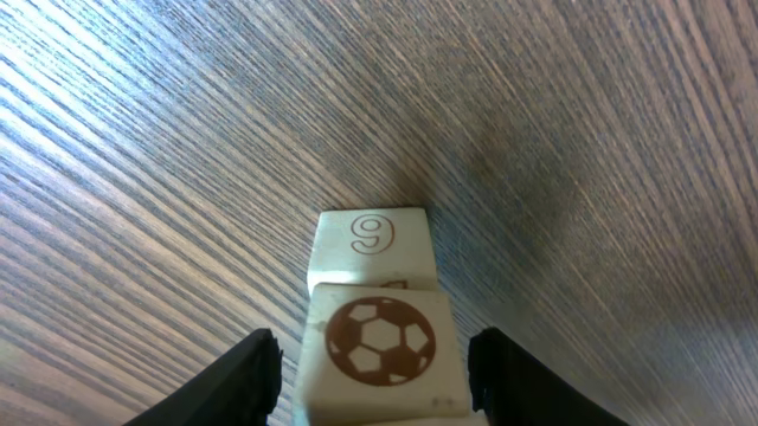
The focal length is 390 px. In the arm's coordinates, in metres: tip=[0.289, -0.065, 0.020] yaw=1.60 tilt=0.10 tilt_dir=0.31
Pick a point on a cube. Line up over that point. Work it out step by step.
Cube: at (372, 243)
Spot straight below the gripper: (374, 262)
Error right in the picture: about -0.001 m
Error up in the picture: about 0.021 m
Picture right, in the arm's axes = (cos(yaw), sin(yaw)) = (cos(1.60), sin(1.60)) = (-0.029, 1.000)
Picture up, in the arm's axes = (-sin(yaw), cos(yaw)) = (-1.000, -0.029)
Move = error right * picture right + error up * picture up = -0.001 * (-0.029, 1.000) + 0.021 * (-1.000, -0.029) = (-0.021, -0.002) m
Target = tip + move = (0.289, -0.065) + (-0.021, -0.002) = (0.268, -0.067) m
Length of the move = sqrt((-0.021)^2 + (-0.002)^2) = 0.021 m
Lined up before moving (within 0.02 m)? 0.021 >= 0.02, so no
